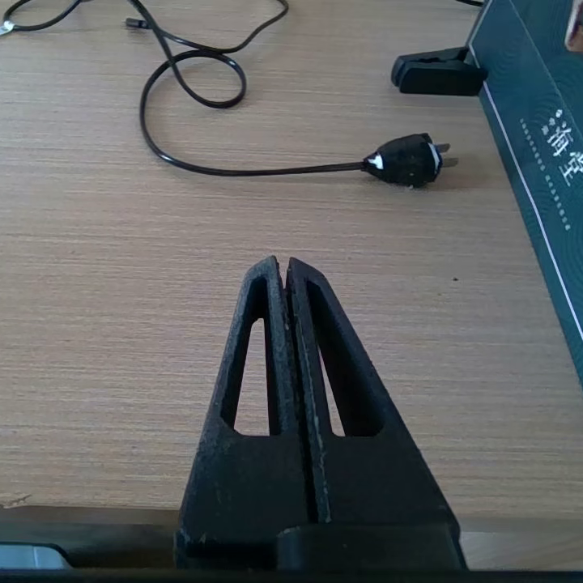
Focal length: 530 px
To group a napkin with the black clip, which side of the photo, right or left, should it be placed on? right
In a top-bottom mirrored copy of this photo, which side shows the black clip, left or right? right
